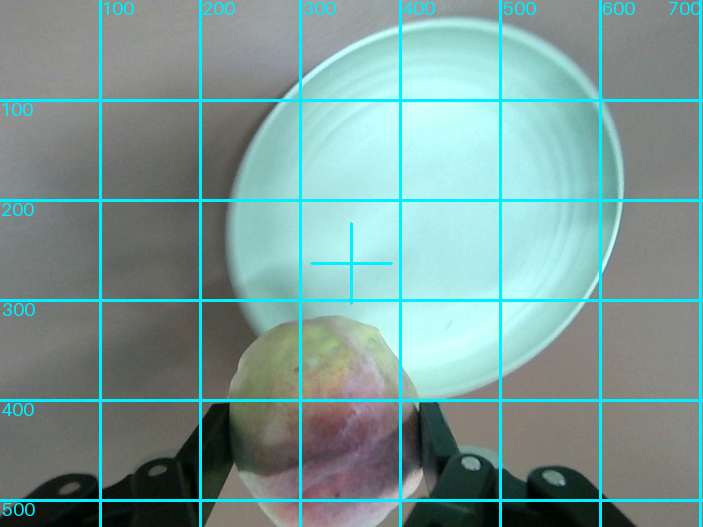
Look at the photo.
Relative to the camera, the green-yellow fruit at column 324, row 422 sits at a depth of 0.143 m.
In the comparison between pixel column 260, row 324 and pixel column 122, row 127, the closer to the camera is pixel column 122, row 127.
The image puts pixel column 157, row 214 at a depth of 0.237 m.
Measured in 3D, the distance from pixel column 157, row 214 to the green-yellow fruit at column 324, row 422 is 0.160 m.
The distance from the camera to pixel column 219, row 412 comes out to 0.146 m.
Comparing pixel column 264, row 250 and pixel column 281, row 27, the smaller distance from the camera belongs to pixel column 281, row 27.
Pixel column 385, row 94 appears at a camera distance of 0.224 m.
